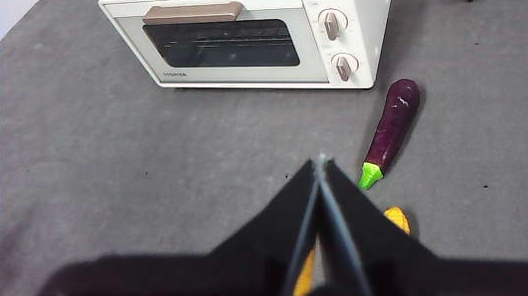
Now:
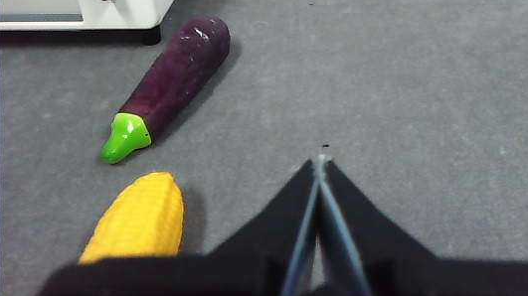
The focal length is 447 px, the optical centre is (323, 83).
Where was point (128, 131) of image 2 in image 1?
[372, 173]
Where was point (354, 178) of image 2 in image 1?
[503, 212]
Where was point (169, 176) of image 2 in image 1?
[401, 212]
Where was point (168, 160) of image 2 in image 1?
[393, 188]
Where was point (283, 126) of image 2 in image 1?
[458, 168]
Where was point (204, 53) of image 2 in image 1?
[406, 113]
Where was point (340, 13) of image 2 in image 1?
[500, 54]
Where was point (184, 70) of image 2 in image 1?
[396, 130]
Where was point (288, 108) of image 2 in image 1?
[461, 153]
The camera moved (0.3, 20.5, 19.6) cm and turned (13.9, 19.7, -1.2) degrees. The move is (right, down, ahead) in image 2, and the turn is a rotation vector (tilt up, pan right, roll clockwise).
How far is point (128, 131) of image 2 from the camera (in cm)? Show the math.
Match in image 1: (372, 173)
Lens distortion: small
Corrected for the turn = (372, 173) rotated by (-13.9, -19.7, 1.2) degrees = (209, 298)
Parallax in y = 298 − 131 = 167 px
Pixels from centre = 298 − 83 = 215 px
Depth = (focal length × move down − pixels from centre × move ahead) ÷ parallax = (447 × 20.5 − 215 × 19.6) ÷ 167 = (9163.5 − 4214) ÷ 167 = 4949.5 ÷ 167 = 29.6 cm
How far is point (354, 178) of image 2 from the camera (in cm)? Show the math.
Match in image 1: (503, 212)
Lens distortion: small
Corrected for the turn = (503, 212) rotated by (-13.9, -19.7, 1.2) degrees = (345, 329)
Parallax in y = 329 − 178 = 151 px
Pixels from centre = 329 − 83 = 246 px
Depth = (focal length × move down − pixels from centre × move ahead) ÷ parallax = (447 × 20.5 − 246 × 19.6) ÷ 151 = (9163.5 − 4821.6) ÷ 151 = 4341.9 ÷ 151 = 28.8 cm
